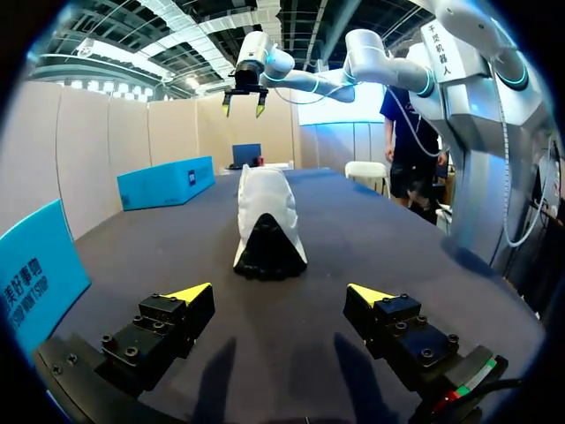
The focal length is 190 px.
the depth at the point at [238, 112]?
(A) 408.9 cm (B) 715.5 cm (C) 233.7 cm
(C) 233.7 cm
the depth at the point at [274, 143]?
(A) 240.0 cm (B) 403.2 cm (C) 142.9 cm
(A) 240.0 cm
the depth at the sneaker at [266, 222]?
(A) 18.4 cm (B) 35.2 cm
(A) 18.4 cm
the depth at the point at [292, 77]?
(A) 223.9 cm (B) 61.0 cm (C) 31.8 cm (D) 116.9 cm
(B) 61.0 cm
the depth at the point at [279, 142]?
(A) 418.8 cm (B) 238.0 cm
(B) 238.0 cm
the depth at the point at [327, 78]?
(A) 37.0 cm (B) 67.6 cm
(B) 67.6 cm
